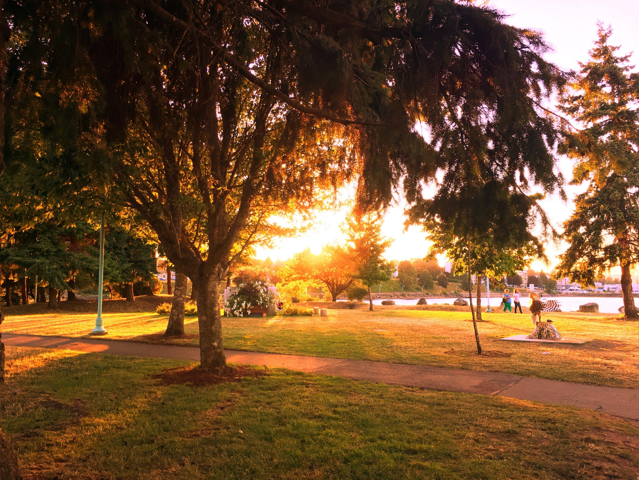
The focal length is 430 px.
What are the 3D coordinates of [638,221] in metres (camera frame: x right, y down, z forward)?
(16.48, -0.95, 22.00)

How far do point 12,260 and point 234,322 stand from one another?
15.9 m

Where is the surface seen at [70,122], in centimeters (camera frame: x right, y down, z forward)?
(-204, -96, 349)

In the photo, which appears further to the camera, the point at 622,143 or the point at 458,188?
the point at 622,143

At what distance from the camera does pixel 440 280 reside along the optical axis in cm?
7944

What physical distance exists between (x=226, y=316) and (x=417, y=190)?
68.9 feet

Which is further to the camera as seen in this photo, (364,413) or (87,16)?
(364,413)

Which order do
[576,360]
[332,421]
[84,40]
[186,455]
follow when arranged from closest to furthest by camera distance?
[84,40]
[186,455]
[332,421]
[576,360]

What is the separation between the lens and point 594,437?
4.71 metres

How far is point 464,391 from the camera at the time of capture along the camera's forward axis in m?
6.87

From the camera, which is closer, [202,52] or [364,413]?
[202,52]

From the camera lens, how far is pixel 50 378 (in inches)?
305

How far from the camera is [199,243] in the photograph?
13.2m

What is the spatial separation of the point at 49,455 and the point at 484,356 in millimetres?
8937

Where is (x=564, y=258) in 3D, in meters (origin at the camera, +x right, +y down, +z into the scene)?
(13.75, 1.06, 23.95)

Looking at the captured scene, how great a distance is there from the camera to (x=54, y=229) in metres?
27.0

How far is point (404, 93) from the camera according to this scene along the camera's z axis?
4.26 meters

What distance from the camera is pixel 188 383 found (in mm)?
7332

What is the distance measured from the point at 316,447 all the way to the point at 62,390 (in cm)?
485

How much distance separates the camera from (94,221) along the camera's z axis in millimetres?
12312

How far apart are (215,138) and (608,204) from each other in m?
23.8

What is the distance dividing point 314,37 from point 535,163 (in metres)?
2.35

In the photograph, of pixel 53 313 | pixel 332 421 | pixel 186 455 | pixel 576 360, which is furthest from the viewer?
pixel 53 313
